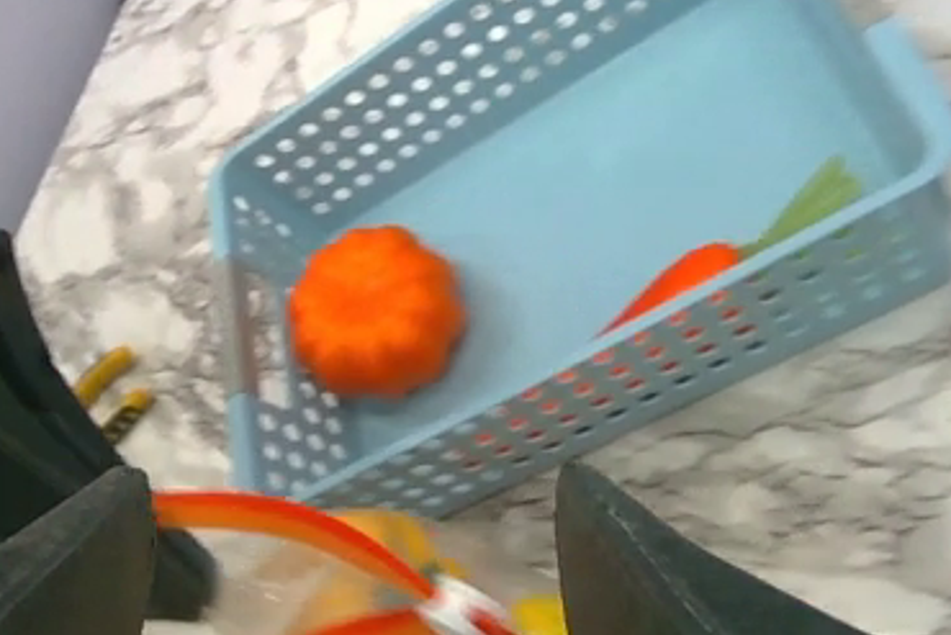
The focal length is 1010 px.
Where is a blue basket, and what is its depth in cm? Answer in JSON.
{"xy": [613, 106], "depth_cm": 49.1}
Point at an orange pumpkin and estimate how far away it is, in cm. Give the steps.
Pixel: (379, 314)
Endpoints: (289, 312), (463, 312)
Span in pixels = 463 - 289 = 174 px
True span ≈ 8.1 cm
Distance from the camera = focal length · true span / span in pixels = 1010 · 8.1 / 174 = 47.0 cm
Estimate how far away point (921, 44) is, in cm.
41.3
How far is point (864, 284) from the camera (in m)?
0.356
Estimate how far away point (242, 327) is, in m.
0.469
